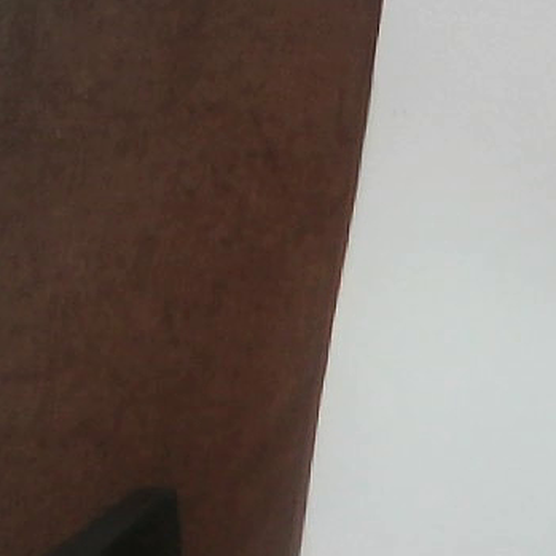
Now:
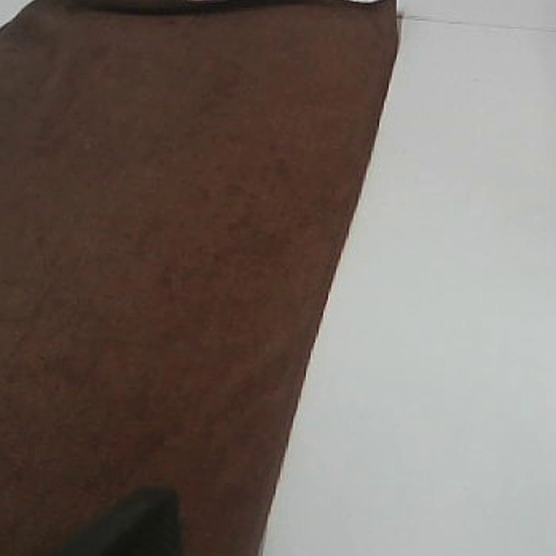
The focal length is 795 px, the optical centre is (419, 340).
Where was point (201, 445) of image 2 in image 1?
[227, 514]
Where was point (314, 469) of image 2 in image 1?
[331, 531]
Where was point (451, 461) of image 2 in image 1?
[456, 519]
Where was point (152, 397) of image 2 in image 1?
[176, 463]
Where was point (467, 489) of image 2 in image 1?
[471, 549]
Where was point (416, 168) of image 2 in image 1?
[415, 135]
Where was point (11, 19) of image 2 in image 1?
out of view
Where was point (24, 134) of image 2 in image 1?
out of view
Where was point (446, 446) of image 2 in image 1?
[451, 503]
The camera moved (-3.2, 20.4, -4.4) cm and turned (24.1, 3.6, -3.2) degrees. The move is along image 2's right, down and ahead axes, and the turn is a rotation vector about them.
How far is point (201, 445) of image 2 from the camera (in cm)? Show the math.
In image 1: (227, 514)
Lens distortion: small
With the camera's turn undone = (227, 514) rotated by (-24.1, -3.6, 3.2) degrees = (103, 919)
Disparity in y = 919 - 445 = 474 px
Pixels from centre = 919 - 340 = 579 px
Depth = (focal length * move down - pixels from centre * move ahead) / disparity = (795 * 20.4 - 579 * (-4.4)) / 474 = (16218 - (-2547.6)) / 474 = 18765.6 / 474 = 39.6 cm
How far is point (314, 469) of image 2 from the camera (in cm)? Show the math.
In image 1: (331, 531)
Lens distortion: small
With the camera's turn undone = (331, 531) rotated by (-24.1, -3.6, 3.2) degrees = (229, 948)
Disparity in y = 948 - 469 = 479 px
Pixels from centre = 948 - 340 = 608 px
Depth = (focal length * move down - pixels from centre * move ahead) / disparity = (795 * 20.4 - 608 * (-4.4)) / 479 = (16218 - (-2675.2)) / 479 = 18893.2 / 479 = 39.4 cm
